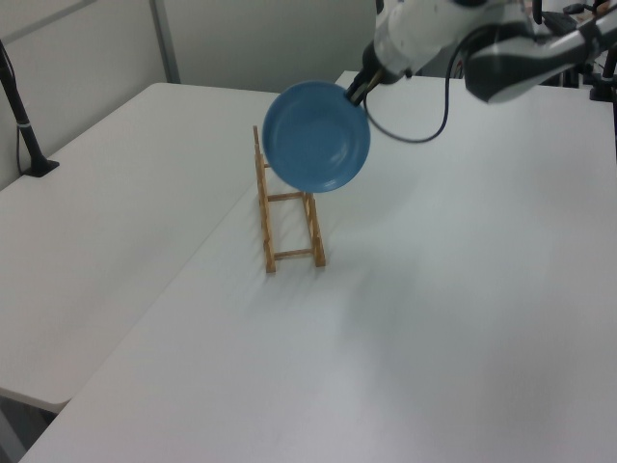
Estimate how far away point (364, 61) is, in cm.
91.5
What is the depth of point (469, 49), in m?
0.804
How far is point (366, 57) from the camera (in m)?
0.909
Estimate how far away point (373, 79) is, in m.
0.922
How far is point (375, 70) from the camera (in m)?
0.903
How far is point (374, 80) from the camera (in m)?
0.923
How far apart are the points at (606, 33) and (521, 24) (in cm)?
10.6
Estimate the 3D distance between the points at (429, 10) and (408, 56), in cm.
9.3
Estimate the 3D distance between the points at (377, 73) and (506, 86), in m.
0.205
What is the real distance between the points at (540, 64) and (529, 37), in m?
0.043
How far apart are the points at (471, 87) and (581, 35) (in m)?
0.148
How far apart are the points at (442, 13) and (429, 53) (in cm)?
9.2
